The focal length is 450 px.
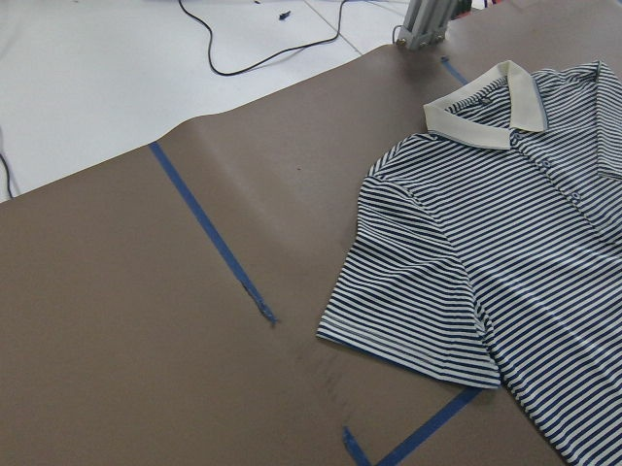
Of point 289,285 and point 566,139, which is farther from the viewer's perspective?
point 566,139

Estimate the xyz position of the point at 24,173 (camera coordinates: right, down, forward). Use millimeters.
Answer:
(-375, -82, 590)

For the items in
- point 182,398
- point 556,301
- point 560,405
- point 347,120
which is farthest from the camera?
point 347,120

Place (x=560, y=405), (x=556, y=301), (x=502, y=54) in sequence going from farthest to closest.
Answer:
1. (x=502, y=54)
2. (x=556, y=301)
3. (x=560, y=405)

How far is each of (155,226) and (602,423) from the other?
17.69 inches

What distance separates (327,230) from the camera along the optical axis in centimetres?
47.0

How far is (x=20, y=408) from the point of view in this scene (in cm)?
35.6

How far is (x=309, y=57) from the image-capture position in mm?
767

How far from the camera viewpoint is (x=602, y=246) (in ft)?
1.61

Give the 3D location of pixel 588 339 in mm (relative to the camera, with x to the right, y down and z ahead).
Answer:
(266, 100, 432)

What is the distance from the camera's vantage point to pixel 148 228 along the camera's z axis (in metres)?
0.45

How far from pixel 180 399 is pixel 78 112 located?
0.48 meters

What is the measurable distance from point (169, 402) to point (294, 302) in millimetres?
136

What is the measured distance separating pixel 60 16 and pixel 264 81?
367 millimetres

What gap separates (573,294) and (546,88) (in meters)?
0.31

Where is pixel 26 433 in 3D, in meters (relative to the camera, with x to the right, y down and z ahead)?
(-0.220, 0.153, 0.347)

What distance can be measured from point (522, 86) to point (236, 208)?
41.3 cm

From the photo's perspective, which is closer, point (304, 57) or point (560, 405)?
point (560, 405)

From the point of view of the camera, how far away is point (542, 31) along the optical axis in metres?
0.69

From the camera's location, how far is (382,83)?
593 mm

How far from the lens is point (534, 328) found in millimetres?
433

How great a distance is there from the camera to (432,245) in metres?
0.47
